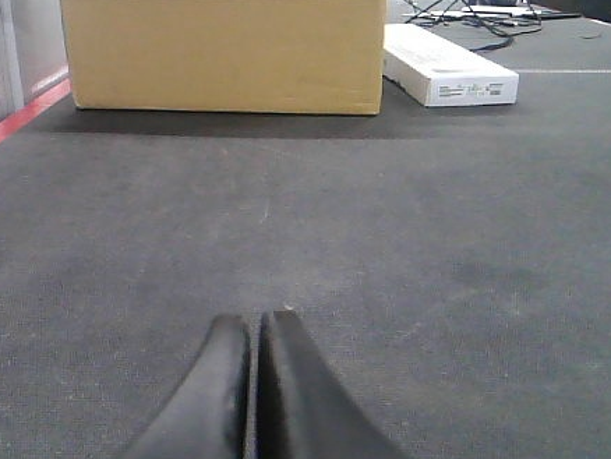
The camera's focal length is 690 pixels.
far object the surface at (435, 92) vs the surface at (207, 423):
the surface at (435, 92)
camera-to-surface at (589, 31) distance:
181.3 cm
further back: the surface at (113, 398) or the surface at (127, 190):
the surface at (127, 190)
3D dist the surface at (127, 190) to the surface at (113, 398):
35.0 cm
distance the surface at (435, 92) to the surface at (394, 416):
73.2 cm
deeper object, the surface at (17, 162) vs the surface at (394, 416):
the surface at (17, 162)
